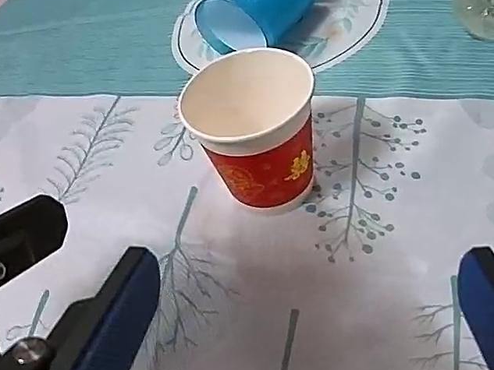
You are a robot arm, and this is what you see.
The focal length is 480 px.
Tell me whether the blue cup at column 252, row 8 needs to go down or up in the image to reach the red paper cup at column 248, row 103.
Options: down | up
down
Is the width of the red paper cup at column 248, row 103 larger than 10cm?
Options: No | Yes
No
